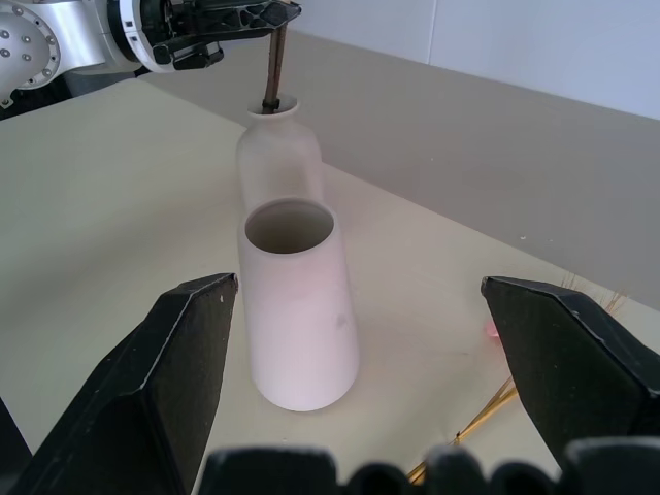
**i need the depth for the spot at pixel (604, 453)**
1.9 inches

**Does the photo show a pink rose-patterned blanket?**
no

**Which is nearer to the camera, would you say: the spot at pixel (149, 354) or the spot at pixel (410, 227)?**
the spot at pixel (149, 354)

